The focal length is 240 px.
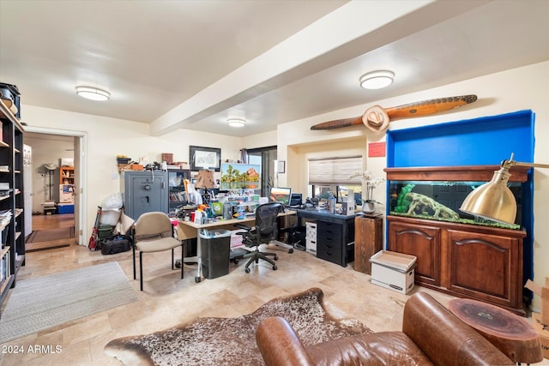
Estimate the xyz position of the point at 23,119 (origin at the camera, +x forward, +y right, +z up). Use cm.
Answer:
(403, -416, 105)

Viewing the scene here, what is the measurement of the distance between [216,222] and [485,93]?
3.60m

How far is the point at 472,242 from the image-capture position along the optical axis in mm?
2617

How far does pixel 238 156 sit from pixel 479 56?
17.8ft

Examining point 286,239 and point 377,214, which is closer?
point 377,214

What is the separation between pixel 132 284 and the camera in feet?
9.99

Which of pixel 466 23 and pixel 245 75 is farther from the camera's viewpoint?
pixel 245 75

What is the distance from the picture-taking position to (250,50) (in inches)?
90.3

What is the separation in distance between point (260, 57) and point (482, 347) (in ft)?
8.49

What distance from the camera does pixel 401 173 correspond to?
10.3 feet

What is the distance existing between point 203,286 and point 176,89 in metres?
2.61

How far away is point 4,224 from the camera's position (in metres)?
2.18

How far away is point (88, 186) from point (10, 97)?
2381 mm

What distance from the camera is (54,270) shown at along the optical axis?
11.4 feet

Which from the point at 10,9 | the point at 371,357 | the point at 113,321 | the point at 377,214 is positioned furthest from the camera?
the point at 377,214

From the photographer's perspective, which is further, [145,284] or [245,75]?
[145,284]

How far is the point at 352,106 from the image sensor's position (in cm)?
401

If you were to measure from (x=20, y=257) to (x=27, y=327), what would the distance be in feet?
5.68

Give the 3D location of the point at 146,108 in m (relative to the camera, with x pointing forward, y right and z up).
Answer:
(4.19, -2.21, 1.29)

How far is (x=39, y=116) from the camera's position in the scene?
4.14m

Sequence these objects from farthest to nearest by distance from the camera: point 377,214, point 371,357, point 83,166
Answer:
point 83,166
point 377,214
point 371,357

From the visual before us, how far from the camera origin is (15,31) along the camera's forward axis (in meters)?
2.00

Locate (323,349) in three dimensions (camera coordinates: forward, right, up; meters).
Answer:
(1.35, 0.27, -0.93)
